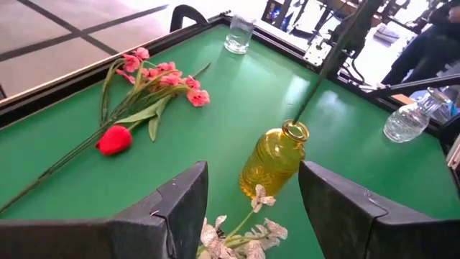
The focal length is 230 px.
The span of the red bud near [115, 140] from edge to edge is 1.8 in.
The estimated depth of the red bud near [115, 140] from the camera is 12.5 in.
